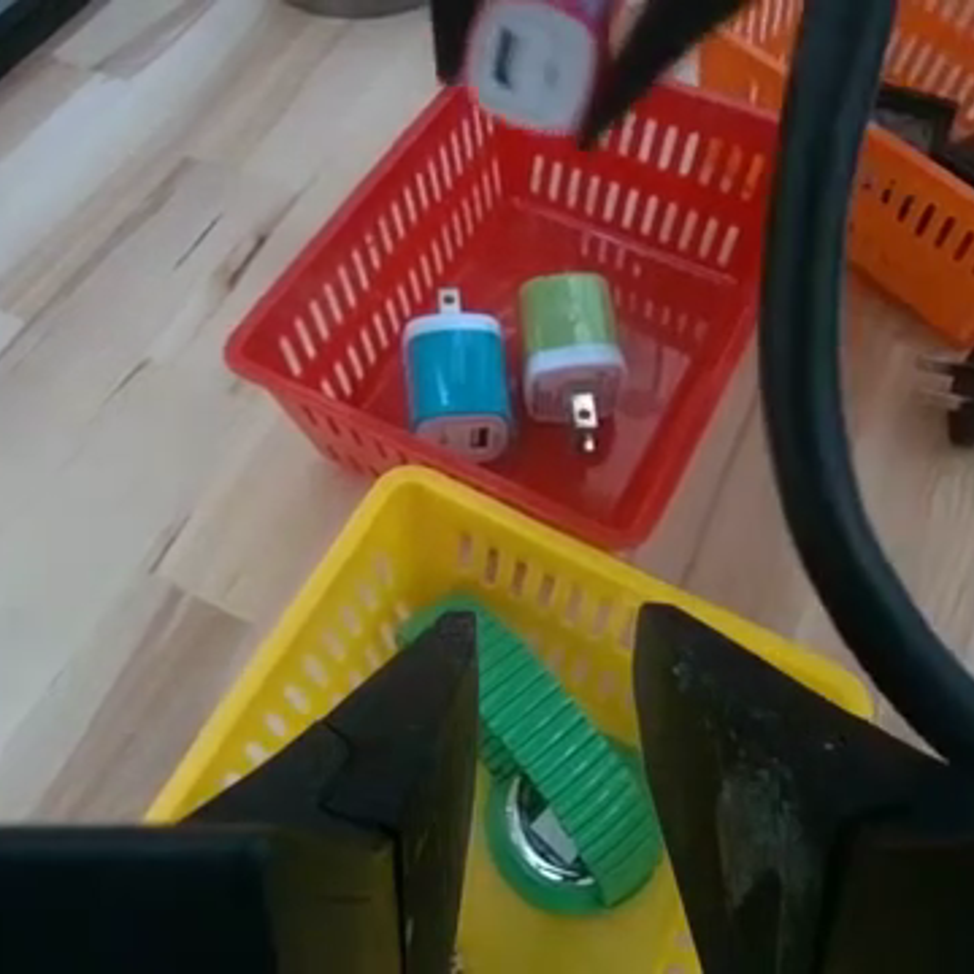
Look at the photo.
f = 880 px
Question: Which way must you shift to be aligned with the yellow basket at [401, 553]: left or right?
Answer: left

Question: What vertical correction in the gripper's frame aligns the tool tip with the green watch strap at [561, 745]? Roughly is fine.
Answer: You'd move 6 cm down.

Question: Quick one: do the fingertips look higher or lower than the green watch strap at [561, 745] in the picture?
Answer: In the picture, the fingertips appear higher than the green watch strap at [561, 745].

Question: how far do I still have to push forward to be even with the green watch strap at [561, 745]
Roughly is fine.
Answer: Around 6 cm forward.

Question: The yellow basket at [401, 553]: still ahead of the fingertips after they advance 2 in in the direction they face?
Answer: Yep.

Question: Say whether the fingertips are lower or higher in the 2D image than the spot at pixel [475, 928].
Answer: In the 2D image, the fingertips appear higher than the spot at pixel [475, 928].

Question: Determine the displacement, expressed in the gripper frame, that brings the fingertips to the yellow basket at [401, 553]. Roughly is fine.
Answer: Shift 3 cm left, 3 cm down and 9 cm forward.

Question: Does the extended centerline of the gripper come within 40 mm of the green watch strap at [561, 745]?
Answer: Nope.

